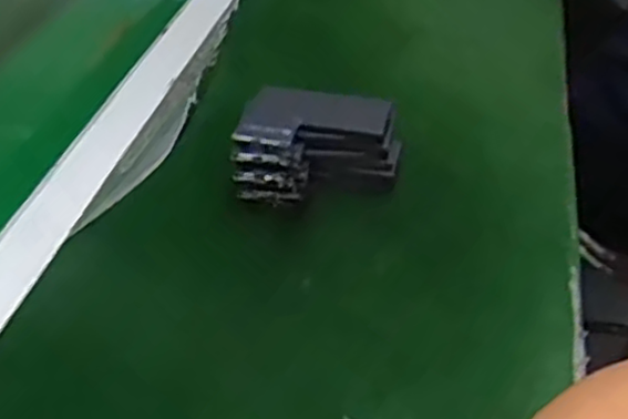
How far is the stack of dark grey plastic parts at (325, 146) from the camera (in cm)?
48.9
